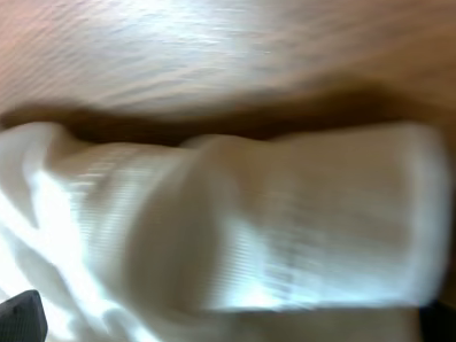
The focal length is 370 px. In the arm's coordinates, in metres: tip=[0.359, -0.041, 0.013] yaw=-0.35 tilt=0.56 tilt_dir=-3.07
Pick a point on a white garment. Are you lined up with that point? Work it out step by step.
White garment: at (168, 240)
Spot straight below the gripper: (231, 311)
Offset right in the picture ≈ -0.017 m
Offset up in the picture ≈ 0.018 m
Picture right, in the arm's axes = (cos(yaw), sin(yaw)) = (cos(-0.35), sin(-0.35)) = (0.939, -0.343)
Picture up, in the arm's axes = (-sin(yaw), cos(yaw)) = (0.343, 0.939)
Move = offset right × picture right + offset up × picture up = -0.017 × (0.939, -0.343) + 0.018 × (0.343, 0.939) = (-0.010, 0.023) m
New position = tip + move = (0.359, -0.041) + (-0.010, 0.023) = (0.349, -0.018) m
Distance to move = √((-0.010)² + 0.023²) = 0.025 m
Lined up (within 0.02 m)? 0.025 ≥ 0.02, so no
